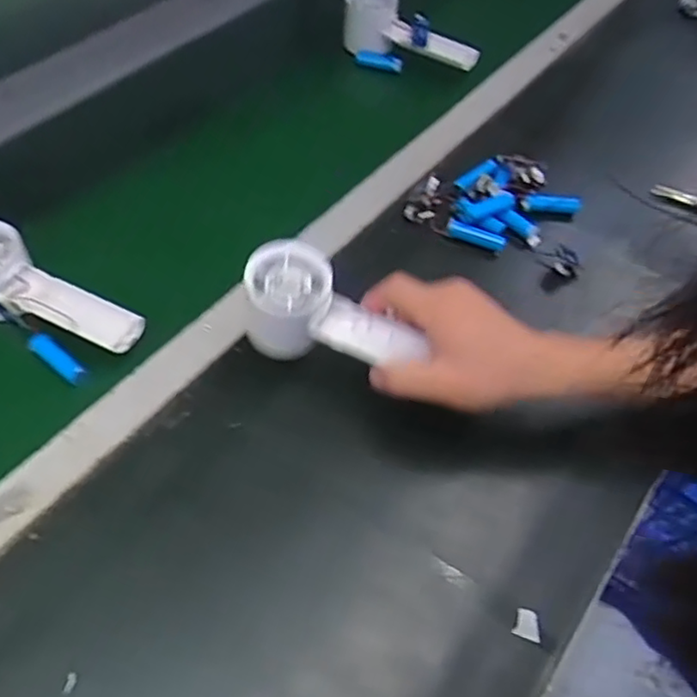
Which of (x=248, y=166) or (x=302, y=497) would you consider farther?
(x=248, y=166)

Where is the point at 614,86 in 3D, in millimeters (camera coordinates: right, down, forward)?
(323, -319, 786)

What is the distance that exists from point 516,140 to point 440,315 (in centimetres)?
44.4

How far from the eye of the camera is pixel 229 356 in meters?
0.483

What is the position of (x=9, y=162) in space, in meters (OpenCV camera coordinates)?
(-0.438, -0.240, 0.836)

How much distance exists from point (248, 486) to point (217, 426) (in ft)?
0.165

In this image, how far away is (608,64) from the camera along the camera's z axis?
2.594 feet

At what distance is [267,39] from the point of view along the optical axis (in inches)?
28.52

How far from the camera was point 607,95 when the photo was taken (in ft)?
2.570

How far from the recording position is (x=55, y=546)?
0.396 meters

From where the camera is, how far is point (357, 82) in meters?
0.758

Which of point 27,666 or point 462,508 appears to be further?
point 462,508

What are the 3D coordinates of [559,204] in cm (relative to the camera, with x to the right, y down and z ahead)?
(19.5, -13.3, 59.7)

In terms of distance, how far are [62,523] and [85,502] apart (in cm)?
1.8

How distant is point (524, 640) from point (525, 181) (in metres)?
0.393

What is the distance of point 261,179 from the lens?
0.878m

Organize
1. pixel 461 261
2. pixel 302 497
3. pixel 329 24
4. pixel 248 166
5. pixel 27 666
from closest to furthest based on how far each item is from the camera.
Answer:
pixel 27 666 < pixel 302 497 < pixel 461 261 < pixel 329 24 < pixel 248 166

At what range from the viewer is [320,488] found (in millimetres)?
436

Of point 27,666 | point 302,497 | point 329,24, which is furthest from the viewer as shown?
point 329,24

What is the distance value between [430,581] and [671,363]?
0.209 m

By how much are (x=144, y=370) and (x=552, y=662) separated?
0.335 metres

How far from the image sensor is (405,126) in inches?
31.91

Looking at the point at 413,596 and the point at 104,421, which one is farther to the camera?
the point at 104,421
